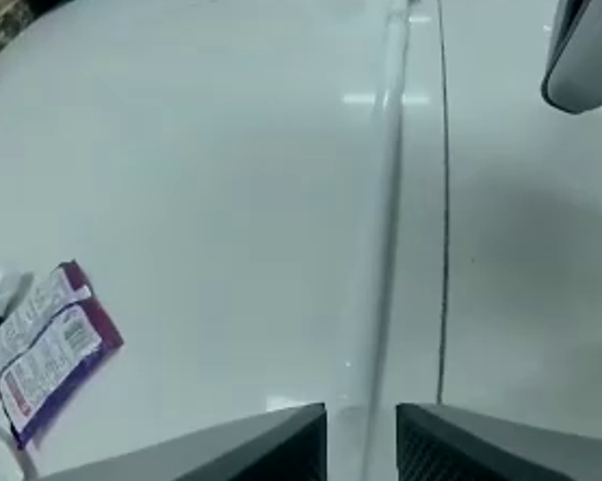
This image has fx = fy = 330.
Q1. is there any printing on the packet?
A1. yes, there's small print and a barcode

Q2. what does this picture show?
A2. a gripper's two dark-tipped fingers are over a glossy white surface with a raised ridge, a dark seam and a purple and white packet on it.

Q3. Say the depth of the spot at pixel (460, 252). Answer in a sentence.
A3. The range from the camera to the spot at pixel (460, 252) is 16.2 centimeters.

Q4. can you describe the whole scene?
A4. most of the view is a shiny white surface with a long ridge and a thin dark line running from top to bottom. a purple packet with printed labels lies at the left, next to some white items cut off by the edge. two gripper fingers come in from the bottom, and a grey rounded object pokes in at the top right.

